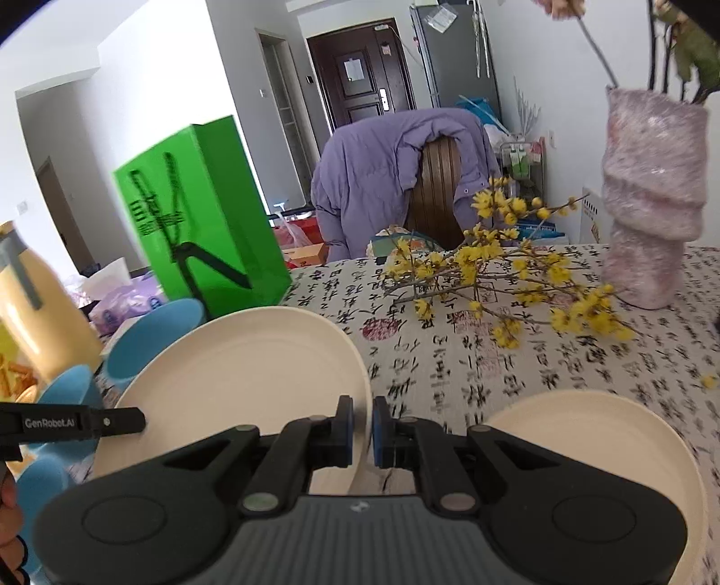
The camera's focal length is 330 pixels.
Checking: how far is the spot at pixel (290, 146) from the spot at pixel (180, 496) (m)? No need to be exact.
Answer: roughly 3.6 meters
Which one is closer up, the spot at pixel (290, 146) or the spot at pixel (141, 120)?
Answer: Pretty sure it's the spot at pixel (141, 120).
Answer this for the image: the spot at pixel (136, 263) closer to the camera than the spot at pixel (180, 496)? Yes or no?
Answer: No
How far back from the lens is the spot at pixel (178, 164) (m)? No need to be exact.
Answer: I'd say 0.3 meters.
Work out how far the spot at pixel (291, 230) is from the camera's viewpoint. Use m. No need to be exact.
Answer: 1.3 meters, roughly.
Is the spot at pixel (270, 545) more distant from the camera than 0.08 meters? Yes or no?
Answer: No
